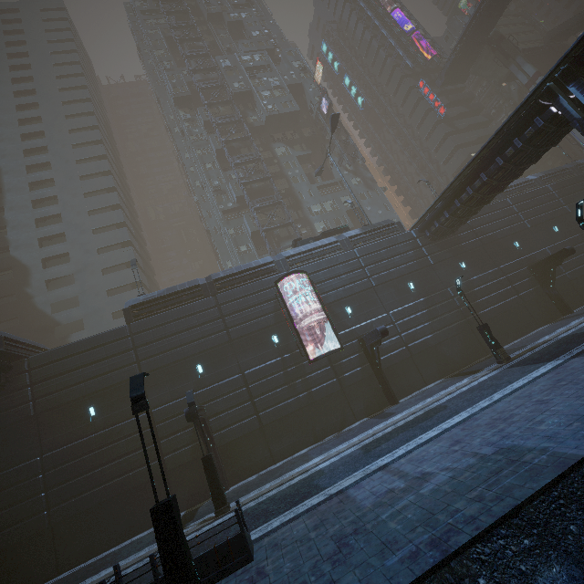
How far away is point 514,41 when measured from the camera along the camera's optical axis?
2382 inches

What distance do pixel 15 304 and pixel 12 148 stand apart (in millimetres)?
23614

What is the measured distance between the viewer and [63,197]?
3844 centimetres

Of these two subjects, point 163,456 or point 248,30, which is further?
point 248,30

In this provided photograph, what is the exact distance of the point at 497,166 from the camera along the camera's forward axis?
724 inches

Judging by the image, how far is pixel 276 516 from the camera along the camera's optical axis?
1002cm

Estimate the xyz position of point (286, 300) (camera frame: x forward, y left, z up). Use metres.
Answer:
(22.08, 0.45, -0.66)

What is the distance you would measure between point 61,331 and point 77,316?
217cm

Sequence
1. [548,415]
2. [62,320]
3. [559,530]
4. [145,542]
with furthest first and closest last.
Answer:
[62,320], [145,542], [548,415], [559,530]

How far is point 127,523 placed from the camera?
635 inches

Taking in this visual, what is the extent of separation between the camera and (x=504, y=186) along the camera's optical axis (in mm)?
20312

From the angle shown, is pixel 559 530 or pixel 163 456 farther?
pixel 163 456

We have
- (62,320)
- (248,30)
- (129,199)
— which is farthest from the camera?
(248,30)

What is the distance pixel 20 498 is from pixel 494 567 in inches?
868

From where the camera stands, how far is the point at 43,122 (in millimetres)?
42469

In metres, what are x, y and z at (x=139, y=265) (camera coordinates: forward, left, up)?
(38.25, 20.02, 3.41)

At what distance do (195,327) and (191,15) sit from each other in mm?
61758

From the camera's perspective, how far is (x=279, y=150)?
46.9m

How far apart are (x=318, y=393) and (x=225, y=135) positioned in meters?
41.2

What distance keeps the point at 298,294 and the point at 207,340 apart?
758cm

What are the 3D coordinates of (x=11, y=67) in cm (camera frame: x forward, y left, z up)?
(4600, 4420, 3529)

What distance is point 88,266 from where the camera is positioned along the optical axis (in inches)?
1400

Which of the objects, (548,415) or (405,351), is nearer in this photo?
(548,415)
